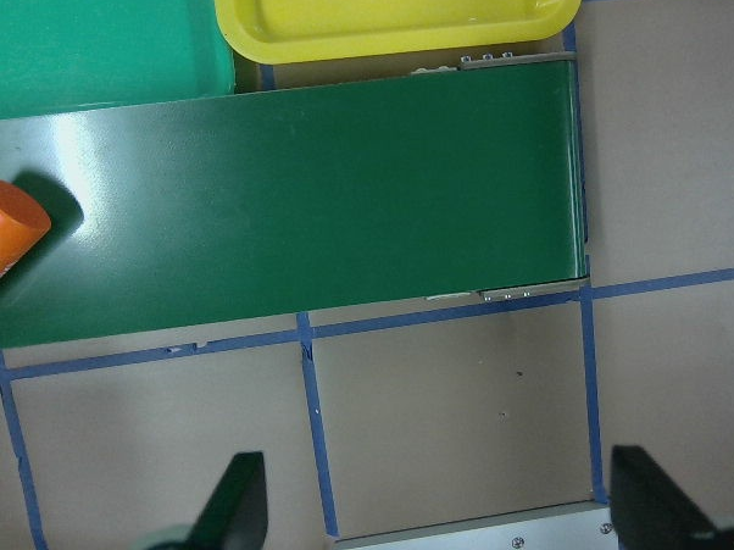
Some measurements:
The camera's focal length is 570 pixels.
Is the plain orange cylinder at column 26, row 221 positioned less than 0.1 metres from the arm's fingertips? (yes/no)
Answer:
no
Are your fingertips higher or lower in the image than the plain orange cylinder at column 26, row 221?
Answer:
lower
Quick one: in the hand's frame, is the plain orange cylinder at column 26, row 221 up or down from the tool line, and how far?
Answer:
up: 0.059 metres
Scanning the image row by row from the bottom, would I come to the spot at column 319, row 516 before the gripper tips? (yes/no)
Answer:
yes
